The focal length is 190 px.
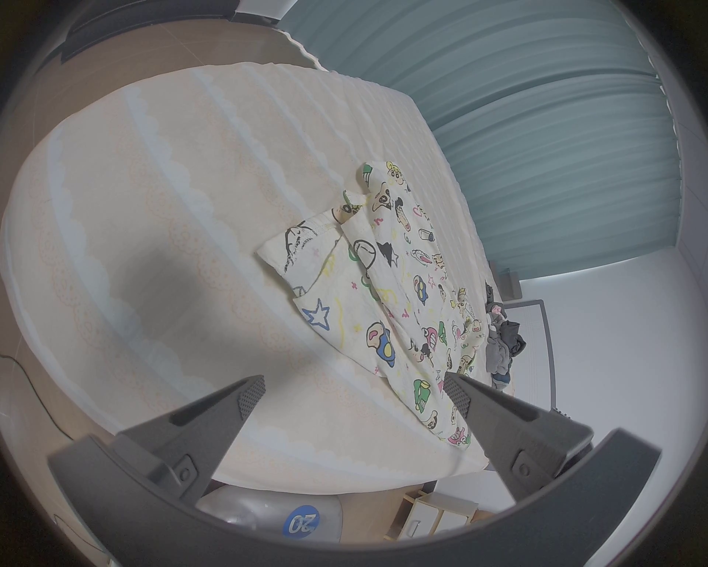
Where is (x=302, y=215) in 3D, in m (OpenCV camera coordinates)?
(-0.047, -0.062, 0.166)

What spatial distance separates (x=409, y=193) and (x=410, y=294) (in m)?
0.207

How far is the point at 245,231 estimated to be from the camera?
0.125 m

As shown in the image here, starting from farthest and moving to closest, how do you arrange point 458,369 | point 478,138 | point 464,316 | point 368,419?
point 478,138 → point 464,316 → point 458,369 → point 368,419

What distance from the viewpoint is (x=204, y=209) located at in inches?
4.08

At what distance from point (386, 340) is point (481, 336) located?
16.11 inches

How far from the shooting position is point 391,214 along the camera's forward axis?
21.8 centimetres

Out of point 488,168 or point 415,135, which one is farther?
point 488,168

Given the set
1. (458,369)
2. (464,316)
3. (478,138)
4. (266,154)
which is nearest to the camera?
(266,154)

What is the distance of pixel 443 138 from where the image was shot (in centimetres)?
110.3

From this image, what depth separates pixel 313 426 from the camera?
129 mm

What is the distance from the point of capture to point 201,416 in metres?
0.042

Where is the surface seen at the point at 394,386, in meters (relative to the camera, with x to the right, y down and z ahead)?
(0.046, 0.115, 0.197)

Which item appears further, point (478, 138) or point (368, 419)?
point (478, 138)

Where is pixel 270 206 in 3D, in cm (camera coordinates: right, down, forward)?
(-6.8, -6.4, 14.4)

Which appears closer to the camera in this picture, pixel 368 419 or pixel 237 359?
pixel 237 359

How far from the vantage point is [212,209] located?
108 millimetres

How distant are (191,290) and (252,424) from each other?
0.094 m

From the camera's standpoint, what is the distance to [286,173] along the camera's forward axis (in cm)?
16.1

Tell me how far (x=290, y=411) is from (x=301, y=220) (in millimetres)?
158

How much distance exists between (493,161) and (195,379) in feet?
5.791

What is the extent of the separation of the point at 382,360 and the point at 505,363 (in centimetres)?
90.9

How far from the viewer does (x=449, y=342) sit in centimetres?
36.8
